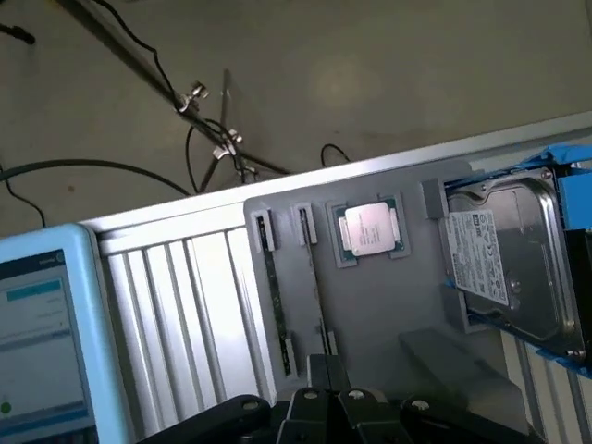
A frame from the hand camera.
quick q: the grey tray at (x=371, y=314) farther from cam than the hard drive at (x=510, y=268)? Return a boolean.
True
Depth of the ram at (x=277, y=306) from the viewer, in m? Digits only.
0.312
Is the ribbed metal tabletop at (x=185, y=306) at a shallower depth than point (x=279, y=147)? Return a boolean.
True
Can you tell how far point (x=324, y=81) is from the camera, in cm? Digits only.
116.9
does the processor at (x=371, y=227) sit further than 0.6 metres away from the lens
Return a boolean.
False
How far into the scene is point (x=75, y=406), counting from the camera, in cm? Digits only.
29.7
